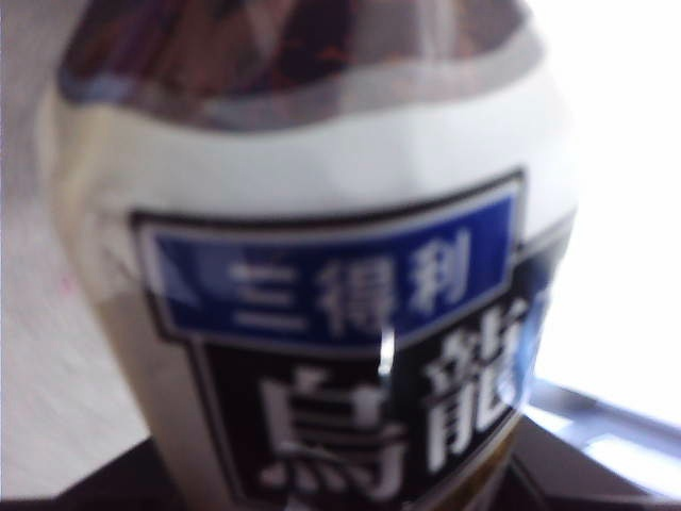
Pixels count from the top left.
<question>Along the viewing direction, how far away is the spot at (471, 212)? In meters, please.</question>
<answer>0.225</answer>
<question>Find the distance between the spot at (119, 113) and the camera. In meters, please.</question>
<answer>0.098</answer>
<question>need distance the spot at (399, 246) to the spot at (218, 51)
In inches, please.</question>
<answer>2.7</answer>
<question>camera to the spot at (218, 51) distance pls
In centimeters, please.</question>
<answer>10.8</answer>
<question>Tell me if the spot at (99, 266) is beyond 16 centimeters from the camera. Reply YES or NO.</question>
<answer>NO</answer>
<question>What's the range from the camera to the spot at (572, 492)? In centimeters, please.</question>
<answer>6.7</answer>
